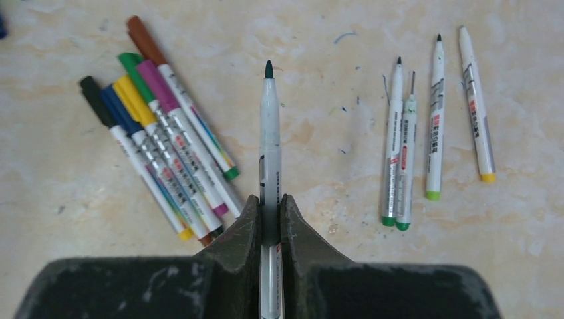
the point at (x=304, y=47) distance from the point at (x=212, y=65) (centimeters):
7.5
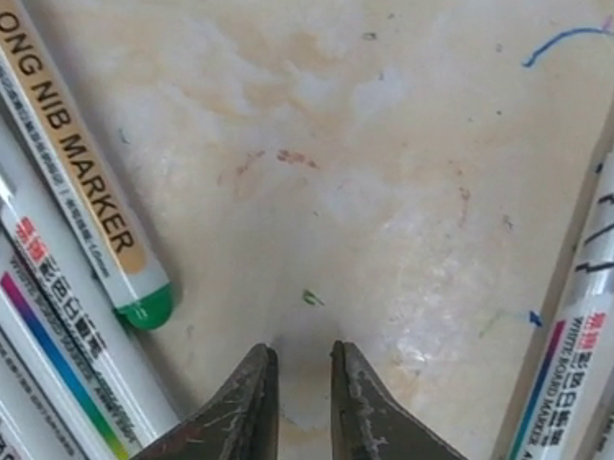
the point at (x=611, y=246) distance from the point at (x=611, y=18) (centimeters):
4.7
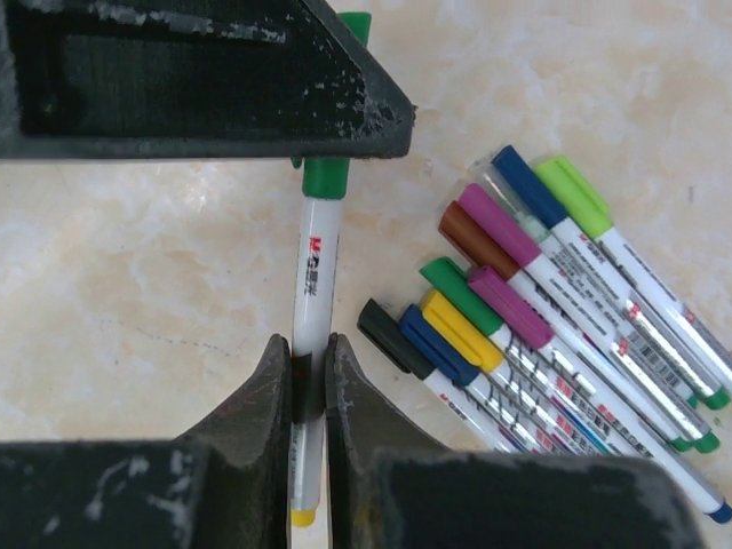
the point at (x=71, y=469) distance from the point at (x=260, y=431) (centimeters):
4.8
